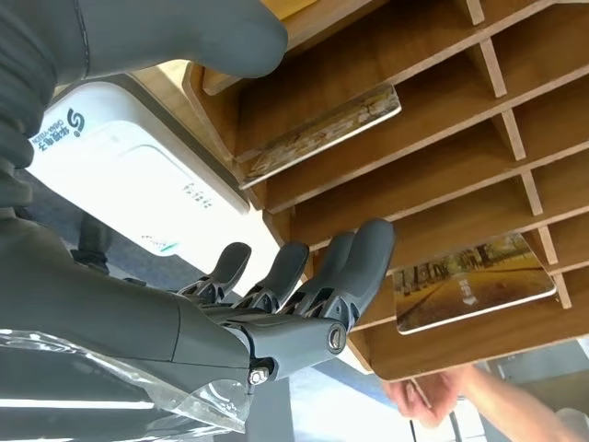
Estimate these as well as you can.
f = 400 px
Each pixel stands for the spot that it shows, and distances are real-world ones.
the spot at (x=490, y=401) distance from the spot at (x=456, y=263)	20.6 inches.
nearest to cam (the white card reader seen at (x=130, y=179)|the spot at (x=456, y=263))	The spot at (x=456, y=263).
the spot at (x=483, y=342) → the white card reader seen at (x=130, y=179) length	8.2 inches.
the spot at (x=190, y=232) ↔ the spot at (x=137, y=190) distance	1.9 inches.
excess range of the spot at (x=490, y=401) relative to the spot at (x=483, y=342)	15.0 inches.
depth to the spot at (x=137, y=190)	9.4 inches.
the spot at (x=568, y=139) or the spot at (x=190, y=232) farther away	The spot at (x=190, y=232).
